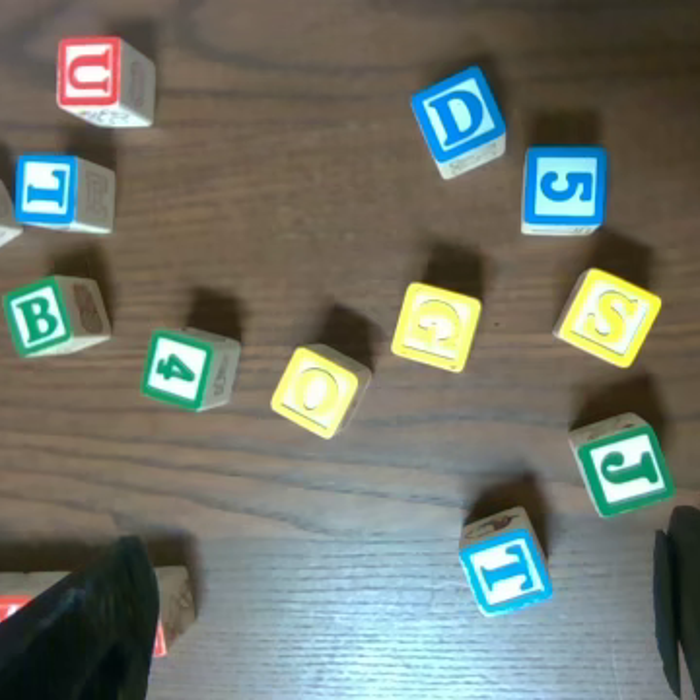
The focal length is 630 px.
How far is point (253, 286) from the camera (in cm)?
29.7
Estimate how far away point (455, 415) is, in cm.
28.3
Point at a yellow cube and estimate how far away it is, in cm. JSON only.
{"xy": [611, 312], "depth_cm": 24.2}
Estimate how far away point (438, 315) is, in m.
0.252
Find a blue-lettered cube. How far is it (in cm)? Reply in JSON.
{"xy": [502, 553], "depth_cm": 25.2}
